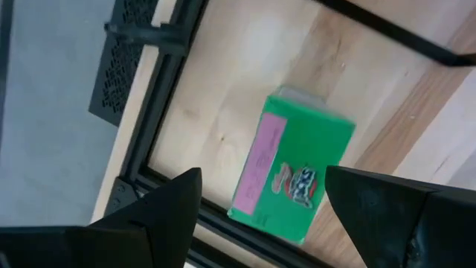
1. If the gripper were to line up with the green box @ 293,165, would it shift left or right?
Right
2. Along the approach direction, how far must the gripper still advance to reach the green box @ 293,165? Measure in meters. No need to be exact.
0.03 metres
